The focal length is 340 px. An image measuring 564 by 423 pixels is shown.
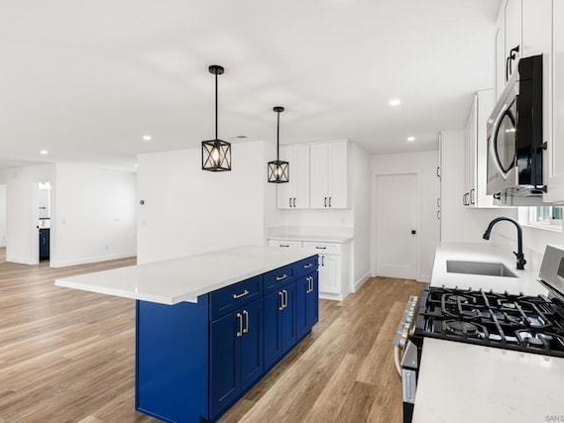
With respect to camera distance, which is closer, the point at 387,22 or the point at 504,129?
the point at 504,129

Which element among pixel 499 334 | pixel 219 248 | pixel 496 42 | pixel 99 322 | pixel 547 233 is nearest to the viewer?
pixel 499 334

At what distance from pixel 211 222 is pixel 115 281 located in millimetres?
3628

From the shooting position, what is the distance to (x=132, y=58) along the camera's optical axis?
243cm

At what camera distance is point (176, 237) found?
5.96 m

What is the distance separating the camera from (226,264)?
8.62 feet

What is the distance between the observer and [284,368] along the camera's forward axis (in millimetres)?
2793

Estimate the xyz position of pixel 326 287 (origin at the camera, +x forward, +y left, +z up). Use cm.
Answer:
(484, -63, -108)

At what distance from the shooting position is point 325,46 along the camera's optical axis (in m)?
2.25

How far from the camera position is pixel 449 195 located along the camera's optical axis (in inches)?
177

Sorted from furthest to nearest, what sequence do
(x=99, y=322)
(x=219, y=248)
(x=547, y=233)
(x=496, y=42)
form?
(x=219, y=248)
(x=99, y=322)
(x=547, y=233)
(x=496, y=42)

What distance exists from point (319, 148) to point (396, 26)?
3.26 meters

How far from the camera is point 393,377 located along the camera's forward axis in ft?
8.61

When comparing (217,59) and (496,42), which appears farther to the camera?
(217,59)

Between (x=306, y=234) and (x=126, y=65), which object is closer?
(x=126, y=65)

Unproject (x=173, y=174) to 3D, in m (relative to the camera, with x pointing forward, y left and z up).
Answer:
(6.00, 1.91, 0.65)

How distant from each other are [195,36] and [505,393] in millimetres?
2266

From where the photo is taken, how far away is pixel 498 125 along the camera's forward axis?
129 cm

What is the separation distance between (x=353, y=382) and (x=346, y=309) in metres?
1.86

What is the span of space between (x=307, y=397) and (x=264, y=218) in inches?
120

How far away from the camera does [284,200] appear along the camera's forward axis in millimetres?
5527

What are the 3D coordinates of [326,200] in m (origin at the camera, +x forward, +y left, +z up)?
(5.22, -0.68, 0.17)

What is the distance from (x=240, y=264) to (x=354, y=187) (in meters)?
3.19
